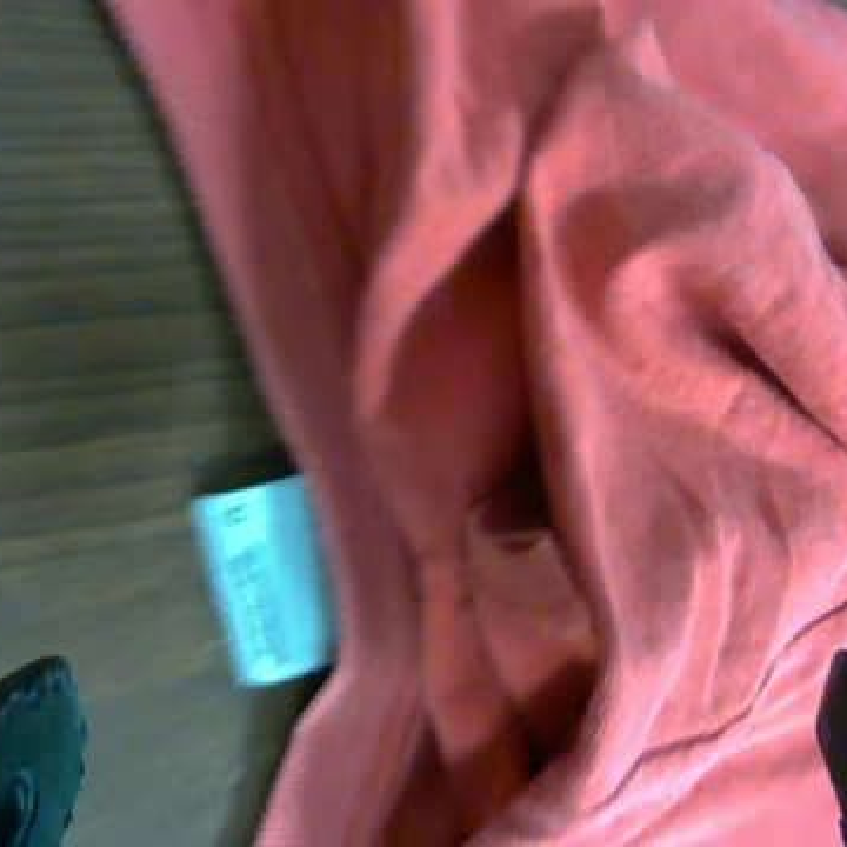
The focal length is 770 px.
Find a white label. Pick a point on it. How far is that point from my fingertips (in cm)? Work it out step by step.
Where the fingertips would meet: pixel (449, 695), depth ≈ 9.5 cm
White label: pixel (262, 577), depth ≈ 12.9 cm
Ahead = object depth − fingertip depth = 12.9 − 9.5 = 3.4 cm
Right of the fingertips ≈ -3.2 cm
Down from the fingertips ≈ -0.8 cm
Total distance = √(ahead² + right² + down²) = √(3.4² + (-3.2)² + (-0.8)²) = 4.7 cm
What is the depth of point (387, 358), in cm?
13.1
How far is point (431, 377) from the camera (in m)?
0.13
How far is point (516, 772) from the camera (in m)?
0.14
